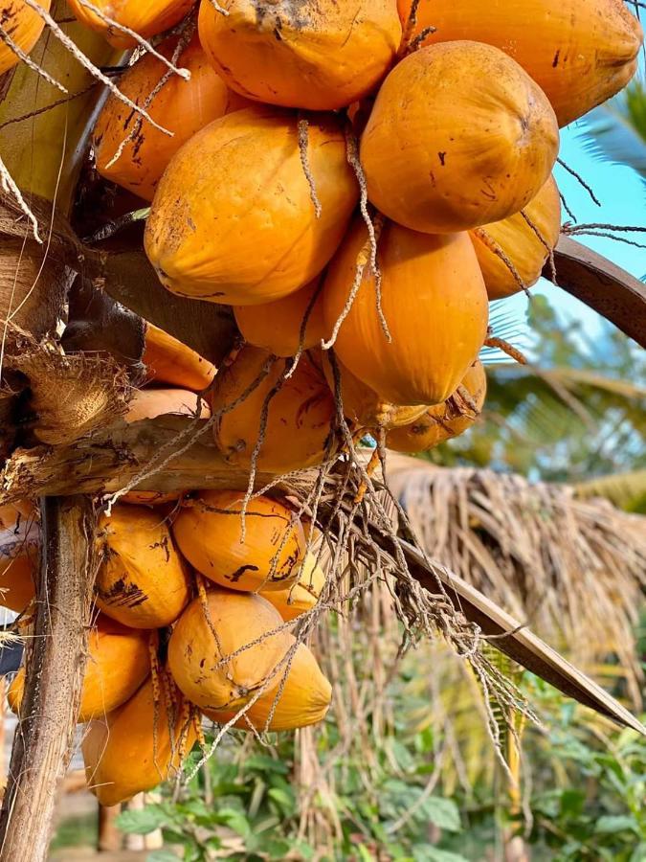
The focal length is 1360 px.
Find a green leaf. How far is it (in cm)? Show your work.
Pixel: (142, 820)
Opposite edges: (117, 825), (167, 815)
Size in pixels = √((167 - 117)² + (825 - 815)²) = 51 px
Real size ≈ 8.8 cm
Distance = focal length · real size / size in pixels = 1360 · 8.8 / 51 = 234.7 cm
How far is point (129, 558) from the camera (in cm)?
138.3
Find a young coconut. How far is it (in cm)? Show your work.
Pixel: (259, 229)
Opposite edges: (160, 279), (344, 137)
Size in pixels = √((344 - 160)² + (279 - 137)²) = 232 px
Real size ≈ 18.9 cm
Distance = focal length · real size / size in pixels = 1360 · 18.9 / 232 = 110.8 cm
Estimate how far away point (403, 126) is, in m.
1.08
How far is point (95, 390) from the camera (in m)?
1.24
